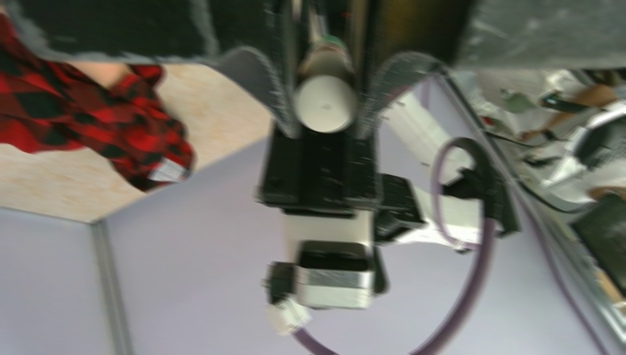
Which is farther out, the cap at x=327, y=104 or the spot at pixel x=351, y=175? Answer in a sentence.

Looking at the cap at x=327, y=104 and the spot at pixel x=351, y=175, the one further back is the spot at pixel x=351, y=175.

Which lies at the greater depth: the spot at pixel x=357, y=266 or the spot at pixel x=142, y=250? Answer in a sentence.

Seen from the camera, of the spot at pixel x=357, y=266 and the spot at pixel x=142, y=250 the further one is the spot at pixel x=142, y=250.

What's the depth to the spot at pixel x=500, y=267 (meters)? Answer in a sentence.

By my estimate, the spot at pixel x=500, y=267 is 0.702 metres from the camera.

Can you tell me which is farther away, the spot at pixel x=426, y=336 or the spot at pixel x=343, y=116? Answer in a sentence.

In this photo, of the spot at pixel x=426, y=336 and the spot at pixel x=343, y=116, the more distant one is the spot at pixel x=426, y=336.

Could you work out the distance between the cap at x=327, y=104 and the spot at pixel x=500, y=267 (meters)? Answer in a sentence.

The real-world distance between the cap at x=327, y=104 and the spot at pixel x=500, y=267 is approximately 0.750 metres.

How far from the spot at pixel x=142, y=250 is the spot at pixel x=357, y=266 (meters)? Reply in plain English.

Straight-line distance, the spot at pixel x=357, y=266 to the spot at pixel x=142, y=250: 0.845 metres.

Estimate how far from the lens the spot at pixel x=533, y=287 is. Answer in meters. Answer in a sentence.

Measured from the camera, the spot at pixel x=533, y=287 is 0.681 metres away.

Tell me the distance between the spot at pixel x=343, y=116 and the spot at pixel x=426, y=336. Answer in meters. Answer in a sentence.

The spot at pixel x=426, y=336 lies at a distance from the spot at pixel x=343, y=116 of about 0.713 metres.

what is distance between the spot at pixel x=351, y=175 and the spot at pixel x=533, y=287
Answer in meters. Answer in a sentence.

In the real scene, the spot at pixel x=351, y=175 and the spot at pixel x=533, y=287 are separated by 0.708 metres, point to point.

